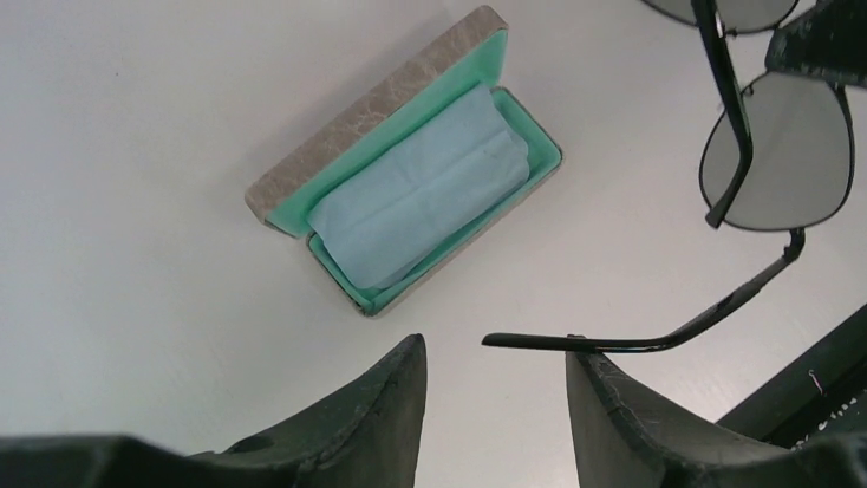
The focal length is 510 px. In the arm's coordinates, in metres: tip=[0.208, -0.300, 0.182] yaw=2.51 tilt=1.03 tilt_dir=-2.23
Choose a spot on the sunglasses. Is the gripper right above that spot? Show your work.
Sunglasses: pixel (777, 166)
Spot straight below the gripper: (484, 355)
Error right in the image ≈ 0.104 m
Error up in the image ≈ 0.065 m
Image right, in the arm's axes = (cos(yaw), sin(yaw)) = (cos(2.51), sin(2.51)) = (-0.807, 0.590)
Image up, in the arm's axes = (-sin(yaw), cos(yaw)) = (-0.590, -0.807)
Move = error right * image right + error up * image up = 0.104 * (-0.807, 0.590) + 0.065 * (-0.590, -0.807) = (-0.122, 0.009) m
Goal = tip + move = (0.208, -0.300) + (-0.122, 0.009) = (0.086, -0.291) m
Length of the move = sqrt((-0.122)^2 + 0.009^2) = 0.122 m
Lined up (within 0.02 m)? 0.122 >= 0.02, so no
